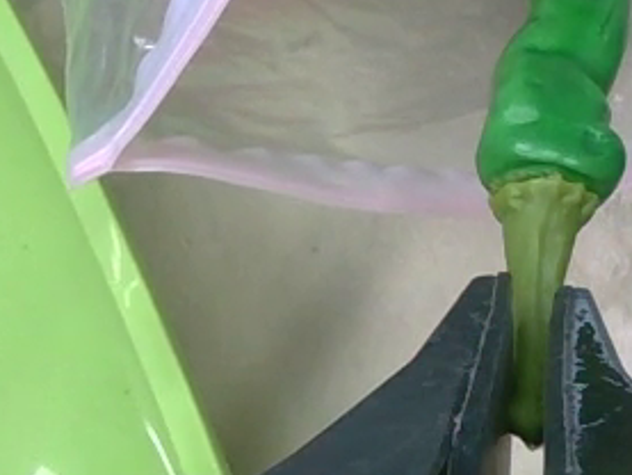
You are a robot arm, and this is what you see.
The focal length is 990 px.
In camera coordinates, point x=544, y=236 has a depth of 15 cm.
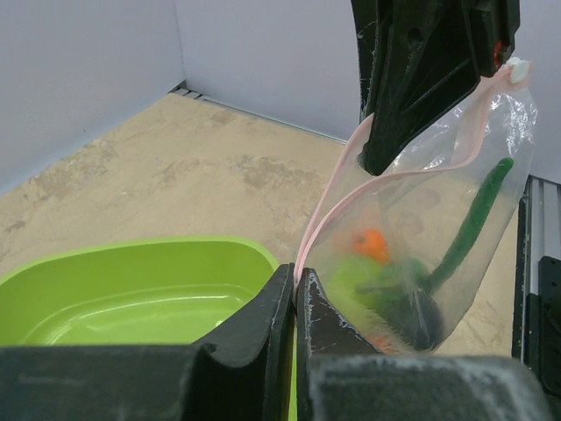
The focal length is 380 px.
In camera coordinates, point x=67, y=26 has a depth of 60 cm.
